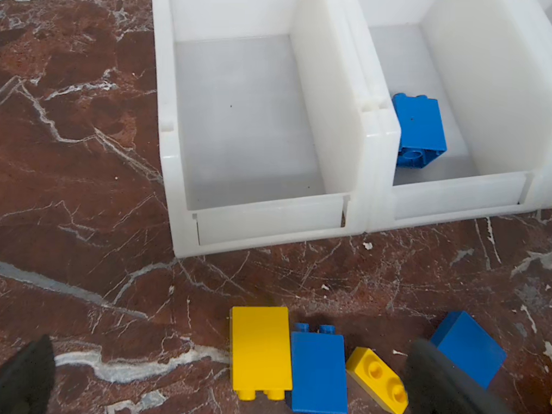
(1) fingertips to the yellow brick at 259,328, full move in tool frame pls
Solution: Right 0.7 inches, then down 3.3 inches, then forward 3.1 inches
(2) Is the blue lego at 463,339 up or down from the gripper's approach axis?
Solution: Down
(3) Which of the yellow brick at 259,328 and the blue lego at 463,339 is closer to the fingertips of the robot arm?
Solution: Nearer: the yellow brick
